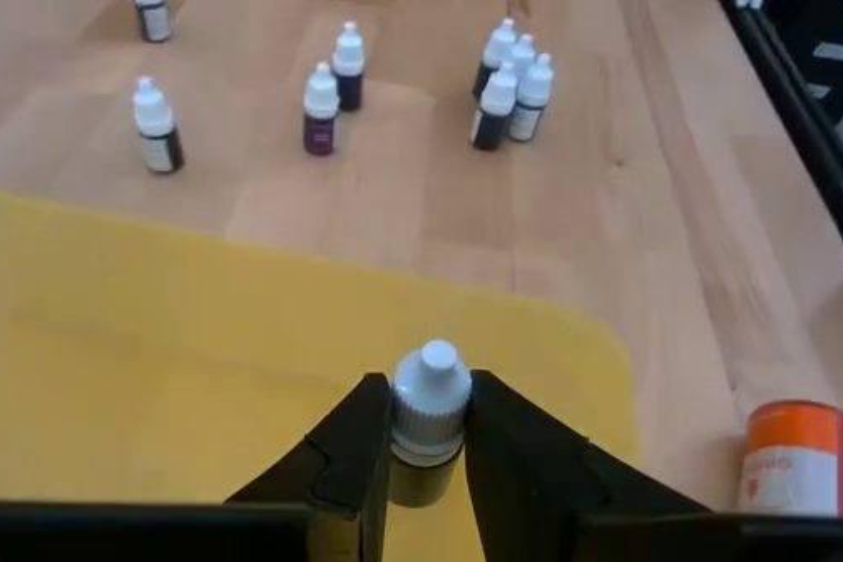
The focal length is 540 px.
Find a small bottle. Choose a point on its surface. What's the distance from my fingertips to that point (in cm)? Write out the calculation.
Where the fingertips would meet: pixel (411, 401), depth ≈ 11.0 cm
Small bottle: pixel (153, 114), depth ≈ 25.4 cm
Ahead = object depth - fingertip depth = 25.4 - 11.0 = 14.4 cm
Right of the fingertips ≈ -10.8 cm
Down from the fingertips ≈ -11.0 cm
Straight-line distance = sqrt(ahead^2 + right^2 + down^2) = sqrt(14.4^2 + (-10.8)^2 + (-11.0)^2) = 21.1 cm
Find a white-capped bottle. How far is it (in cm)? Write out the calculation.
Location: (536, 86)
Edges: (523, 140), (543, 54)
Apparent span = sqrt((543 - 523)^2 + (140 - 54)^2) = 88 px
Actual span ≈ 4.7 cm
Depth = focal length * actual span / apparent span = 540 * 4.7 / 88 = 28.8 cm
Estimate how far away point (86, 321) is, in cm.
22.3
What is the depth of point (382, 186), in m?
0.288
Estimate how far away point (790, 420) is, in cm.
19.1
